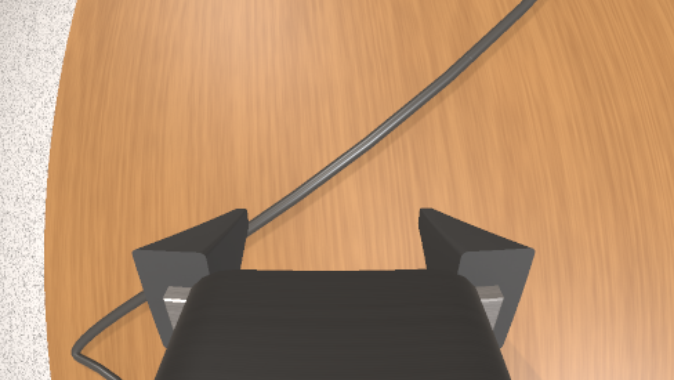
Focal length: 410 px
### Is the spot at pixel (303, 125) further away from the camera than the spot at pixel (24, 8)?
no

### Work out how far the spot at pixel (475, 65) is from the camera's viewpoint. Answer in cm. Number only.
20.6

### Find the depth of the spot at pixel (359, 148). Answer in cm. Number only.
20.2

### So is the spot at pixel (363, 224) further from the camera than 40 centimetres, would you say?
no

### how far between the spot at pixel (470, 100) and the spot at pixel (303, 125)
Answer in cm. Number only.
8.9

